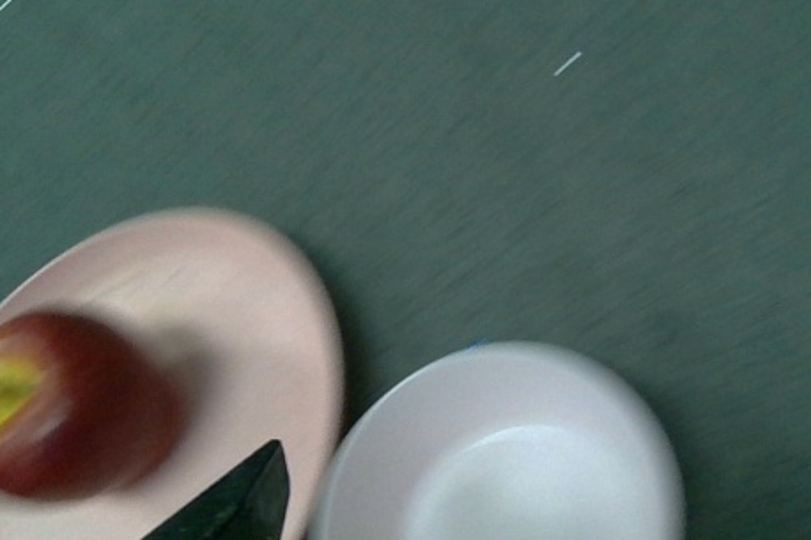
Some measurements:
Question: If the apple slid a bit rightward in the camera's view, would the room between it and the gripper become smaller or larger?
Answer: smaller

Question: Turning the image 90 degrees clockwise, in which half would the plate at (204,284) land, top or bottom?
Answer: top

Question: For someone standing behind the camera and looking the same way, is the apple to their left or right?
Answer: left

